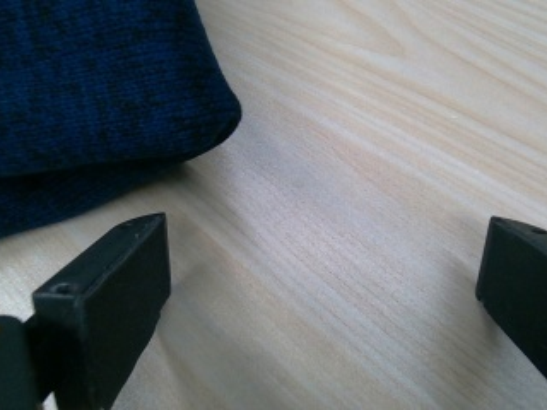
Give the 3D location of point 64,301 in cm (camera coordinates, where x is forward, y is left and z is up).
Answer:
(5.5, 3.1, -1.4)

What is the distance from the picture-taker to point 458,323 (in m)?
0.099

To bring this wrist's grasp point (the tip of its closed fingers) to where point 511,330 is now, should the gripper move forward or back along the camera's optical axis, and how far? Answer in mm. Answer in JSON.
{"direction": "back", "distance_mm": 37}

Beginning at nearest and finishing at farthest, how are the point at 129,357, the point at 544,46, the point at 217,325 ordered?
the point at 129,357
the point at 217,325
the point at 544,46

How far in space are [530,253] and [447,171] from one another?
56 millimetres

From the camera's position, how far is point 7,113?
0.356ft

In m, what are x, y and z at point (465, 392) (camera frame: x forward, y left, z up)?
(0.092, -0.049, -0.048)

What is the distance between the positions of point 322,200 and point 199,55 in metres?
0.058

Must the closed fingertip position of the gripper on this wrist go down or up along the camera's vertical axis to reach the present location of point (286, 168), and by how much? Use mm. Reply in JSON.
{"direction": "up", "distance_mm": 19}

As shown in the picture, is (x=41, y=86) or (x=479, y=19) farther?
(x=479, y=19)

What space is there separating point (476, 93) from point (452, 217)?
5.5 cm

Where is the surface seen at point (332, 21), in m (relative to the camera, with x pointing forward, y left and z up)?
(0.157, -0.025, 0.079)

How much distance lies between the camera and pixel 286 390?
0.309ft

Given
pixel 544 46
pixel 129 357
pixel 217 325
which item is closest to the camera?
pixel 129 357

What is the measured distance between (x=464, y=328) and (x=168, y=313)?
0.081 metres

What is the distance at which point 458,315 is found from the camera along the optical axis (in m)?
0.100

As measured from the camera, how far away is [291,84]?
142 mm

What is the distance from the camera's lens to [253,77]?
144mm

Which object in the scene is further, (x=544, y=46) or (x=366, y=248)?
(x=544, y=46)

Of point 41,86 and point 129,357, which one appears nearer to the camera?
point 129,357

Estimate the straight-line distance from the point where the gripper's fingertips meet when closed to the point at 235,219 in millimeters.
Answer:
25

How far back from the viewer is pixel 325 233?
113 mm

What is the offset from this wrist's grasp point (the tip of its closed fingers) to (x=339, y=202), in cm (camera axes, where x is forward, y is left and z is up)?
(0.6, -0.8, 0.7)

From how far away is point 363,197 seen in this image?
118mm

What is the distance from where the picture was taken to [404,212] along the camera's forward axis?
11.5 cm

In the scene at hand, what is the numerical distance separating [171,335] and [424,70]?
0.426 feet

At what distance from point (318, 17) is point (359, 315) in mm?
125
